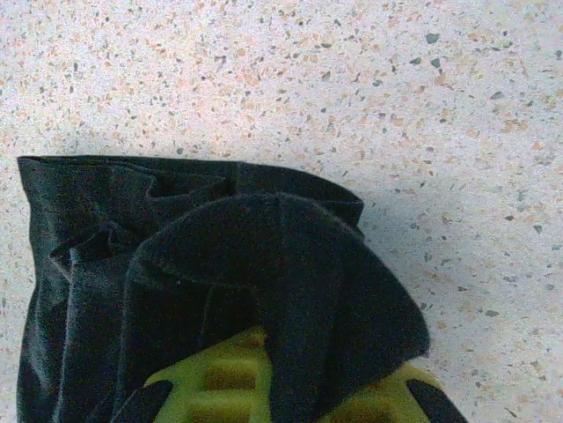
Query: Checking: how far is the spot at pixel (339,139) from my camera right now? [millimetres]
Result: 130 mm.
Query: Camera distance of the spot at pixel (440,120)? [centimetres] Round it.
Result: 12 cm.
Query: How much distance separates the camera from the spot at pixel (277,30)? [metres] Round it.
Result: 0.14 m.
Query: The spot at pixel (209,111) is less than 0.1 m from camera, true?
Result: No.
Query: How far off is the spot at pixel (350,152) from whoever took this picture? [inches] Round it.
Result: 5 in.
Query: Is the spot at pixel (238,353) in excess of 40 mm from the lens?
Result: Yes.
